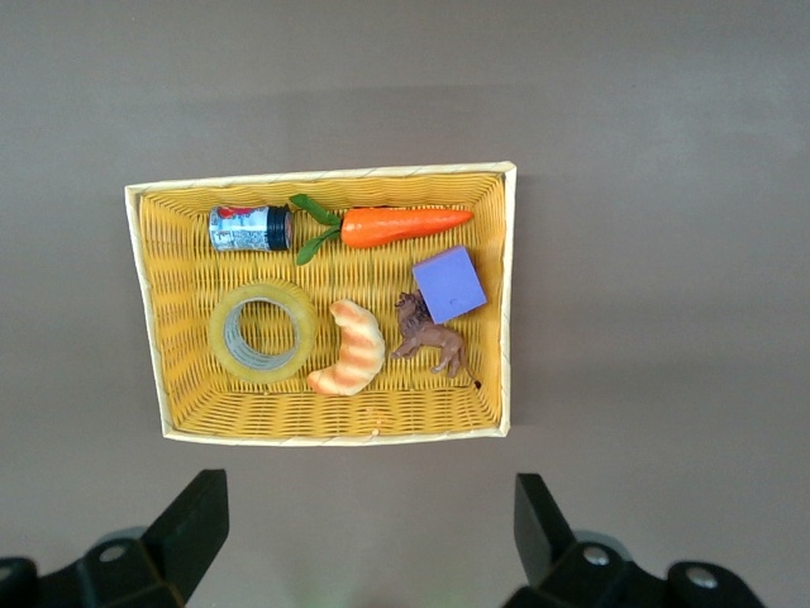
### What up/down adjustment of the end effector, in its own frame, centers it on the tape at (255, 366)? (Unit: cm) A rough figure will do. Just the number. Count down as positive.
5

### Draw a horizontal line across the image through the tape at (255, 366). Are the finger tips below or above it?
below

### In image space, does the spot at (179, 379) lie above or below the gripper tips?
above

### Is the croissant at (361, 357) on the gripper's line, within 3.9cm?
no

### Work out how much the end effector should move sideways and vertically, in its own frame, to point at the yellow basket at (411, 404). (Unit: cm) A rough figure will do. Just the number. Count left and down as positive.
-2, 10

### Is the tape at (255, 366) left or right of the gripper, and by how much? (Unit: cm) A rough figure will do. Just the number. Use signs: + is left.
16

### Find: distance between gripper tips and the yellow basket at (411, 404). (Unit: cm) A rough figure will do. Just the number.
41

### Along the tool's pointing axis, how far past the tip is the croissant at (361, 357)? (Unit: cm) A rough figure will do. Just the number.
38

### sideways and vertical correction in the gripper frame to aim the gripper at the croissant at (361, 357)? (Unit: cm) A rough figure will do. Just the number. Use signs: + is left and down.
4, 4

